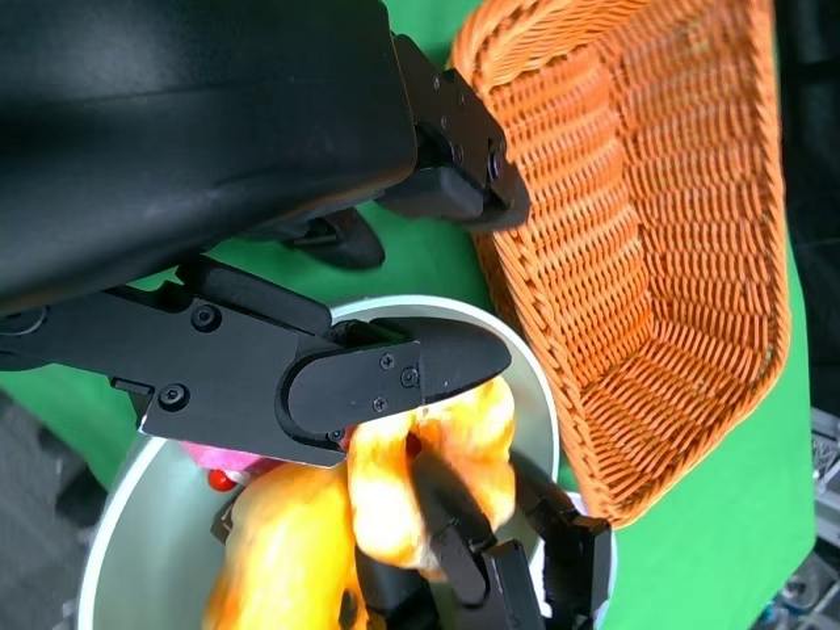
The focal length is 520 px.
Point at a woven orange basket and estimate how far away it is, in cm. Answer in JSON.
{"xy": [643, 276], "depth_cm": 36.4}
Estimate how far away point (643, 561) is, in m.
0.49
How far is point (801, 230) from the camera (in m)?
0.80
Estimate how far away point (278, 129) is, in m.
0.06
